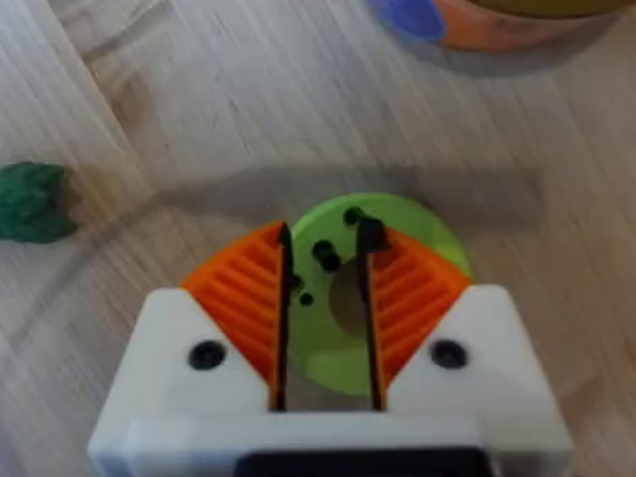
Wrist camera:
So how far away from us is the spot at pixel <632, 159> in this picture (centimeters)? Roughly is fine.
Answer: 25 cm
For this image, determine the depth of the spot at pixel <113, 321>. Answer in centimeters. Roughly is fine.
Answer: 23 cm
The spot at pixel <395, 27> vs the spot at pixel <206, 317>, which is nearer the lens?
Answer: The spot at pixel <206, 317>
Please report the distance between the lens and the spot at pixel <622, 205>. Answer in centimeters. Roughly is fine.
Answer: 25 cm
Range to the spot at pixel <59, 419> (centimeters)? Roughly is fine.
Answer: 23 cm
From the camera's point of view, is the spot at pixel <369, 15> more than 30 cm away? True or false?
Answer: False
